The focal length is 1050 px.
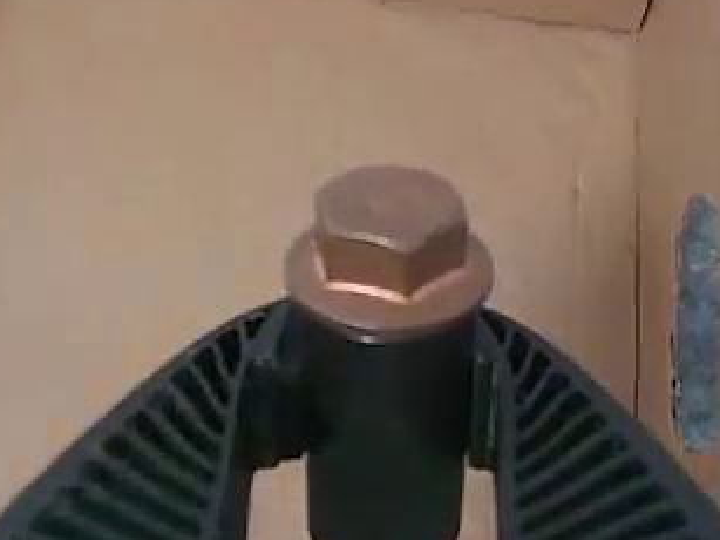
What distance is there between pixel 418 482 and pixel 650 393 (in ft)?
0.329

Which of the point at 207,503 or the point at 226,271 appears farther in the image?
the point at 226,271

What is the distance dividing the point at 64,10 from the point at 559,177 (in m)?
0.130

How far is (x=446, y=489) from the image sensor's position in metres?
0.132

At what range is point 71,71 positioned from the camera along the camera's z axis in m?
0.261

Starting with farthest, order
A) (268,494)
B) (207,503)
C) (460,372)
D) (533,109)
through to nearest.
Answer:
(533,109) > (268,494) > (460,372) > (207,503)

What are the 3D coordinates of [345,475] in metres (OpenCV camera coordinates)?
(-0.001, 0.024, 0.128)

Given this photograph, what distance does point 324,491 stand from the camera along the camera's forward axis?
13.3cm

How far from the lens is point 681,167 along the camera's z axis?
0.684ft

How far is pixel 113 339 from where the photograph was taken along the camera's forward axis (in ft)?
0.767

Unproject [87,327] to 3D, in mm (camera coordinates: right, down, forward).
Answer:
(-58, 12, 235)

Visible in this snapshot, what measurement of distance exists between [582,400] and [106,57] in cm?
18.5

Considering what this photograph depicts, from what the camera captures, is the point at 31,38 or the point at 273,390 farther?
the point at 31,38

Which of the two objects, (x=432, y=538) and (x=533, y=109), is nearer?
(x=432, y=538)

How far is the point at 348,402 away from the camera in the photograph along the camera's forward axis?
0.121 meters

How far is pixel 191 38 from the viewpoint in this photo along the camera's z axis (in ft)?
0.861

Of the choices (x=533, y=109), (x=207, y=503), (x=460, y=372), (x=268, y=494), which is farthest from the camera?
(x=533, y=109)

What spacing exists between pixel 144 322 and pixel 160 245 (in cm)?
1.8

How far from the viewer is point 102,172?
9.83 inches

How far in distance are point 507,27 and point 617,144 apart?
0.040m

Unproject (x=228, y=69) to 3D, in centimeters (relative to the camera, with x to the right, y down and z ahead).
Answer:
(-3.2, -4.9, 25.9)

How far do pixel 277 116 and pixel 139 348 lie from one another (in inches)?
2.50

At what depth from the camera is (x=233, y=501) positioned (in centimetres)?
10.3
